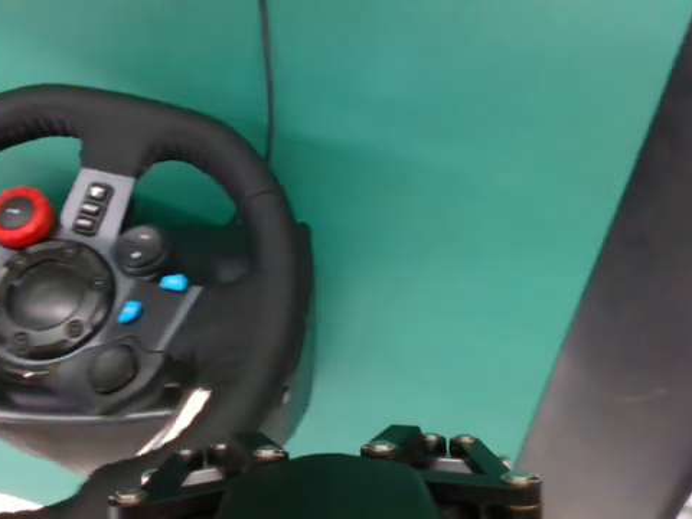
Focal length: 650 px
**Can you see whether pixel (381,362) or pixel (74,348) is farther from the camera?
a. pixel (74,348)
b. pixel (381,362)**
b. pixel (381,362)

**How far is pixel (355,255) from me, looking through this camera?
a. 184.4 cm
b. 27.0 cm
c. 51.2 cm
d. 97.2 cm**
c. 51.2 cm

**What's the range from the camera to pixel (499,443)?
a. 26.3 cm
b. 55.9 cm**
b. 55.9 cm

